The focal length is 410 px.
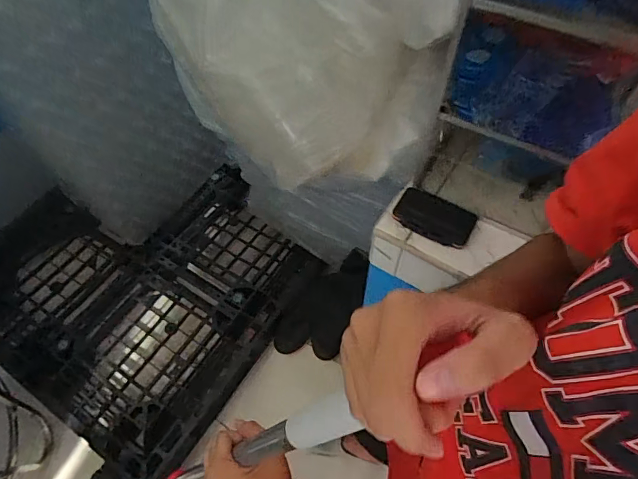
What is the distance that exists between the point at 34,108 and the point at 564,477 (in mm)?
1255

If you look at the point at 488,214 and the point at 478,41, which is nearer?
the point at 478,41

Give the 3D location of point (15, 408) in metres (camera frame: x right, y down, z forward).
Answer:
(-0.860, 0.479, 1.149)

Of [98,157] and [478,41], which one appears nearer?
[478,41]

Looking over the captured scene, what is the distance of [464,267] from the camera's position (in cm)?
61.7

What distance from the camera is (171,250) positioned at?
1.48 meters

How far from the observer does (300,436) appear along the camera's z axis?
48.38 inches

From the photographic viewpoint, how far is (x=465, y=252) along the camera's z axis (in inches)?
24.77

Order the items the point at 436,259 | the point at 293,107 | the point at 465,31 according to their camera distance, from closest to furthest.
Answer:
the point at 465,31
the point at 293,107
the point at 436,259

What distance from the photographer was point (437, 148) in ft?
2.38

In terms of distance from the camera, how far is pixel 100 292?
136.0cm

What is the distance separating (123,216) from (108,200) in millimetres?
85

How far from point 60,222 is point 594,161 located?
172.1 centimetres

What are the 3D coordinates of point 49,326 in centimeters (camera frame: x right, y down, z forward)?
(-85.8, 27.5, 128.9)

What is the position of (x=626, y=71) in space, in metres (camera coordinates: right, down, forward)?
(0.422, -0.230, 0.555)

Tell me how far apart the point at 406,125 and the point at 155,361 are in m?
1.08

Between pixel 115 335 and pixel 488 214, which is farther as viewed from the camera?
pixel 115 335

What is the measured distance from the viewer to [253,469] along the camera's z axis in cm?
41.0

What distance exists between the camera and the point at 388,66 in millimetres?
549

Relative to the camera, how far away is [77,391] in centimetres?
120.7

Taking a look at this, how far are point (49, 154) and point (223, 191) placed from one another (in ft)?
2.01

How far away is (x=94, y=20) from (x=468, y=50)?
37.32 inches

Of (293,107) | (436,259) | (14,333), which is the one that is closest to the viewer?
(293,107)
